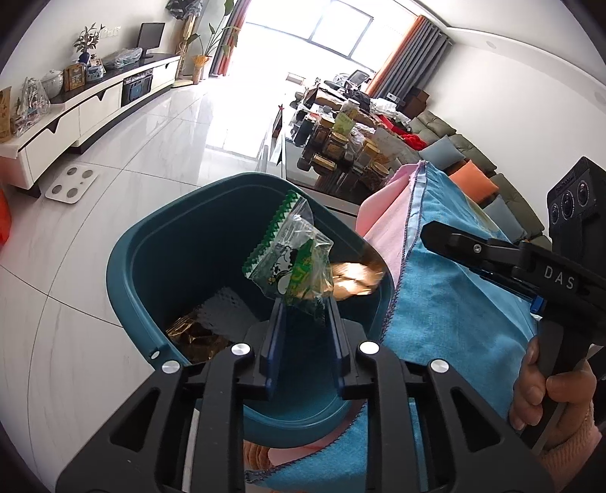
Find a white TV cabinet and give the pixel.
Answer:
[87, 110]

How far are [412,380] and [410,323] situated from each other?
0.07 meters

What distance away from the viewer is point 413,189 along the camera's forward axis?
285 millimetres

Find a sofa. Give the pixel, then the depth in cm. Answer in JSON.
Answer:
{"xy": [492, 178], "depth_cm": 147.4}

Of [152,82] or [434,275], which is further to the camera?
[152,82]

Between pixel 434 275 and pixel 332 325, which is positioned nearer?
pixel 332 325

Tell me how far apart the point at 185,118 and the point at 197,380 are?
2.02 meters

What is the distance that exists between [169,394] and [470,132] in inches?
117.48

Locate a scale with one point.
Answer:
(72, 182)

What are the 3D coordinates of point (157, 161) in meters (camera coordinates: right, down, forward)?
(-0.870, -0.474, 1.090)

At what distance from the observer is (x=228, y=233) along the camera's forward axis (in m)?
0.23

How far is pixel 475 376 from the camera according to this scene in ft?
0.33

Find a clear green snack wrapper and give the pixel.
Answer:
(292, 262)

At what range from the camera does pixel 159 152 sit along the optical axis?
114.6cm

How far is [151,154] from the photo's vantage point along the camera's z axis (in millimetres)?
1102

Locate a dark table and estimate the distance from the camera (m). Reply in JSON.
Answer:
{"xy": [302, 173], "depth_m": 0.872}

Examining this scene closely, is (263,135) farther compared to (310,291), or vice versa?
(263,135)

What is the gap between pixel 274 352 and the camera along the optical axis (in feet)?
0.25

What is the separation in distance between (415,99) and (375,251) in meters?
3.50

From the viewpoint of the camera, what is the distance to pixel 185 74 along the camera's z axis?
201.8 cm

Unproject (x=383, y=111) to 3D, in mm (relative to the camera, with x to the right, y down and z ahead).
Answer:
(923, -1577, 2362)

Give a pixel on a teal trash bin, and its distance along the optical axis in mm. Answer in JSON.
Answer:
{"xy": [152, 266], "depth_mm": 155}

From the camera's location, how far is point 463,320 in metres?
0.13
